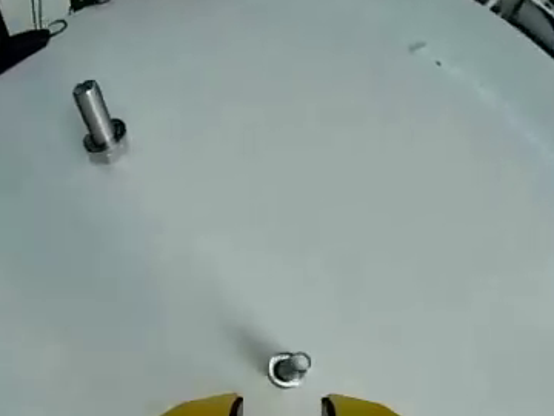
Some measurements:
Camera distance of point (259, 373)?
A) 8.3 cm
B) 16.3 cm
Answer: B)
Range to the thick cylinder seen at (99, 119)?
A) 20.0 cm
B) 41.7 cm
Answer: A)
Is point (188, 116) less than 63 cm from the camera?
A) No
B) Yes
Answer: B)
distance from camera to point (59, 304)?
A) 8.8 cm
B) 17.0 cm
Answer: B)
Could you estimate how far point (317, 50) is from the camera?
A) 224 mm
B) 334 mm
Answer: B)
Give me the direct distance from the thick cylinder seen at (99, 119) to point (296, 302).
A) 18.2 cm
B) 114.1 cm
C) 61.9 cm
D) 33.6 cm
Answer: A)
